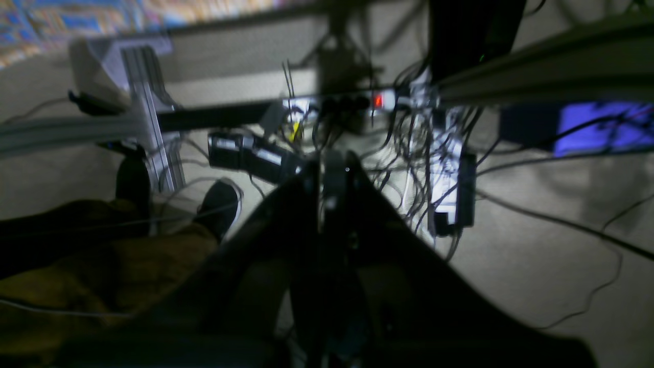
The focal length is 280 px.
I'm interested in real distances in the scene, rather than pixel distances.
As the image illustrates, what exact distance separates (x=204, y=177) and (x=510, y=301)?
3.772ft

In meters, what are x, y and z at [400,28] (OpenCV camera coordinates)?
(0.191, -0.441, 0.774)

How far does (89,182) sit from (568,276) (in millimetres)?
1687

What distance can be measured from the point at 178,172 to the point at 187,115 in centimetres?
20.0

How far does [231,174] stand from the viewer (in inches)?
36.38

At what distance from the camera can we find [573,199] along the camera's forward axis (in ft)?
2.831

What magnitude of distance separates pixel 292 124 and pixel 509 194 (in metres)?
0.727

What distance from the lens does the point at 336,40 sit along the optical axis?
31.98 inches

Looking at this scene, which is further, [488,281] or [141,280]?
[488,281]

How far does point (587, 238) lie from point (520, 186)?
280 millimetres

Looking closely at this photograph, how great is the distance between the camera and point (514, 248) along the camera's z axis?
935mm

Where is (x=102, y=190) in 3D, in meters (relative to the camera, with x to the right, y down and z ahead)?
(-0.807, 0.015, 0.968)

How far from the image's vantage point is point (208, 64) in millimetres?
900

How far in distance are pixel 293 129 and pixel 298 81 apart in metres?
0.162

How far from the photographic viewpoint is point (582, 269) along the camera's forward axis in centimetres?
91.4

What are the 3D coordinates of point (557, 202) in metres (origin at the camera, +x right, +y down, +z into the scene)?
(0.714, 0.049, 0.875)

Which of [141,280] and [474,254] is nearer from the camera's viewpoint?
[141,280]

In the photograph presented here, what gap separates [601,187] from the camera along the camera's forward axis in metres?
0.839

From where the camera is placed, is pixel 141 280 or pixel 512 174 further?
pixel 512 174

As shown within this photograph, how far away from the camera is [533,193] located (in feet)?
2.896

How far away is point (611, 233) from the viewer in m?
0.866
